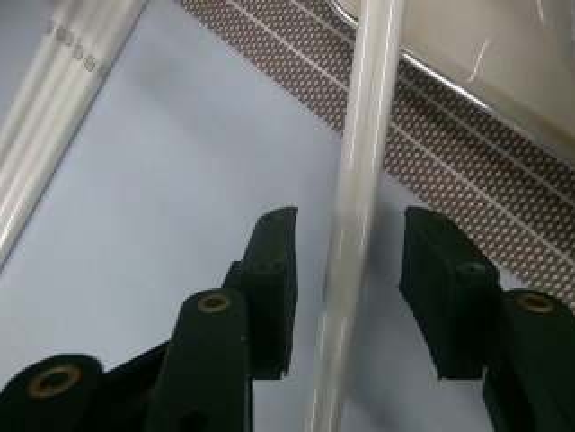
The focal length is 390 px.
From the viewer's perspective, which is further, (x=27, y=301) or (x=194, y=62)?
(x=27, y=301)

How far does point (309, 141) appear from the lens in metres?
0.129

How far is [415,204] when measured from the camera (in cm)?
11.6

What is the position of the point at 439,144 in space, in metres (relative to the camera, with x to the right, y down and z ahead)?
(0.046, -0.021, 0.114)

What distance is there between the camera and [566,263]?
101mm

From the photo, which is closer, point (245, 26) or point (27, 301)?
point (245, 26)

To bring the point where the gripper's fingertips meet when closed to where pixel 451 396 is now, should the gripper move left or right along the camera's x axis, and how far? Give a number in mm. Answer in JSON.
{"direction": "right", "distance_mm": 30}

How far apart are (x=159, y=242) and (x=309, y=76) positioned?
8.0 centimetres

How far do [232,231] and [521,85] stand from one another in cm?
10.0

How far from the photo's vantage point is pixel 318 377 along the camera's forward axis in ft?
0.308

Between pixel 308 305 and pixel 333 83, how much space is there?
7.2 cm

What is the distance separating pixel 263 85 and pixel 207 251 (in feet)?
0.199

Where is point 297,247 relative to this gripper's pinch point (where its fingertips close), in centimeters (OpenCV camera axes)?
(-1.5, 0.4, 1.7)

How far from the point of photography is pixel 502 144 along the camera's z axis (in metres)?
0.108

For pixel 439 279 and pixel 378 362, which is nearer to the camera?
pixel 439 279

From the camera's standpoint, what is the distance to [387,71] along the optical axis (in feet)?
0.262

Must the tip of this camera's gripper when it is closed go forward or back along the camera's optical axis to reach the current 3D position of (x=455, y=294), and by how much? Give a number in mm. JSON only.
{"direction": "back", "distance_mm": 45}

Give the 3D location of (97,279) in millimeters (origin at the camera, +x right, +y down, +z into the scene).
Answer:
(-73, 25, 156)

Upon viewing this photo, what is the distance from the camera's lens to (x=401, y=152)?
0.386 feet

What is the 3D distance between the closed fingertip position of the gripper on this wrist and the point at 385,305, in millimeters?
25

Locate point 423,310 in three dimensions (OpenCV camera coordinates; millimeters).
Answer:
(28, 20, 79)

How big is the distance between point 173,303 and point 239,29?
100mm

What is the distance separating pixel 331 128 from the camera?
12.6 centimetres

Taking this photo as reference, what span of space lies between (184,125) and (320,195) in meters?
0.059

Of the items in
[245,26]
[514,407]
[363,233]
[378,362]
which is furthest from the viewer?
[245,26]

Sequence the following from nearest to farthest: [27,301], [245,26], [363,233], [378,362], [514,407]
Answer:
[514,407] → [363,233] → [378,362] → [245,26] → [27,301]

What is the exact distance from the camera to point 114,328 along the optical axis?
15.3 centimetres
